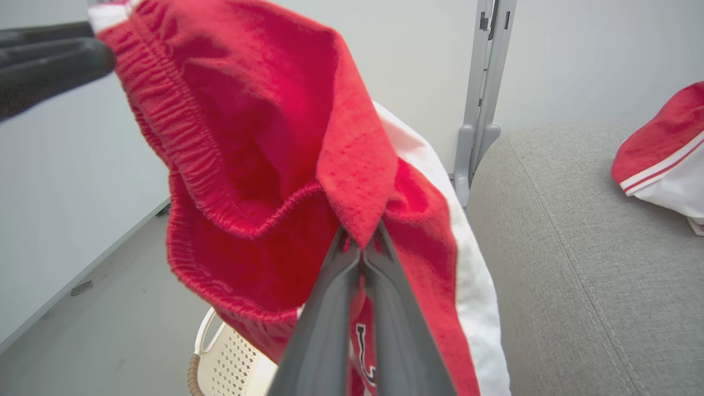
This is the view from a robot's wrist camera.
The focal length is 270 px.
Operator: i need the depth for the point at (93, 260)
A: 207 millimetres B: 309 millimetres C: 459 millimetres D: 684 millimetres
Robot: D: 684 millimetres
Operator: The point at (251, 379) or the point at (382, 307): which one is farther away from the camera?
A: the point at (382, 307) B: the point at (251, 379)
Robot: B: the point at (251, 379)
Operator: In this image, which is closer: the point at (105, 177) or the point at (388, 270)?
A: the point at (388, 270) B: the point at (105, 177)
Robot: A: the point at (388, 270)
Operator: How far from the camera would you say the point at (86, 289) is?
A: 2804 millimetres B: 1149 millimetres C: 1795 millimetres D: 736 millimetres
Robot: D: 736 millimetres
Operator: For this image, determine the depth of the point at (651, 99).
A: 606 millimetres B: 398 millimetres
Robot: A: 606 millimetres
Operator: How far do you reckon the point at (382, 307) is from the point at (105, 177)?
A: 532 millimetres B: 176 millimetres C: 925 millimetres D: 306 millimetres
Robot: C: 925 millimetres
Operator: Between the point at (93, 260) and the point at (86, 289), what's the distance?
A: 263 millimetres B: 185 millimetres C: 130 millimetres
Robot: C: 130 millimetres
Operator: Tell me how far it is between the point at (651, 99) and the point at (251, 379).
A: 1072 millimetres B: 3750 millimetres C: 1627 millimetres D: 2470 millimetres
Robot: A: 1072 millimetres
